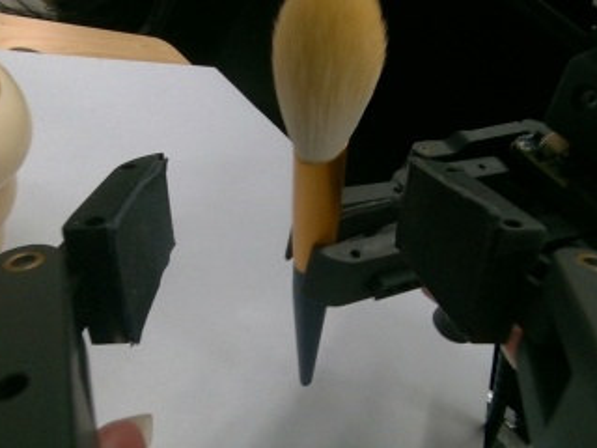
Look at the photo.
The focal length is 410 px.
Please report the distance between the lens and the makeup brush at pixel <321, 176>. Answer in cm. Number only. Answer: 9.8
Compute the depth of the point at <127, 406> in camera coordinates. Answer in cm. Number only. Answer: 18.8
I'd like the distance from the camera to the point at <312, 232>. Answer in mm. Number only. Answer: 113
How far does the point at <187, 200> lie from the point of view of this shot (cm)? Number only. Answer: 32.6
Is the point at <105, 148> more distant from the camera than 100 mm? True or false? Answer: True
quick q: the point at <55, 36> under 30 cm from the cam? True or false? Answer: False
